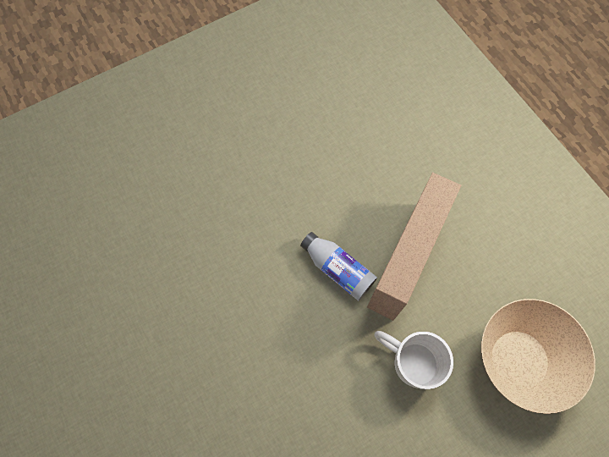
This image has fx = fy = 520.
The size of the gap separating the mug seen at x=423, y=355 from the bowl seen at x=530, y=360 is 4.0 cm.
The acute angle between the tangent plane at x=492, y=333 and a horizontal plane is 61°.
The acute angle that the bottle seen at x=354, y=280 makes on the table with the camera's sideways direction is 41°.
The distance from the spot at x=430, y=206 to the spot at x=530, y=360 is 28.4 cm.
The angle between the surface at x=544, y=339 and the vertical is 32°.
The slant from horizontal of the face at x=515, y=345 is 0°.
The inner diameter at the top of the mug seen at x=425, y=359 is 7.1 cm.
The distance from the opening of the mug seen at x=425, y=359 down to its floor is 6.2 cm.
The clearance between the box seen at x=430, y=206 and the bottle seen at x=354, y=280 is 0.5 cm.
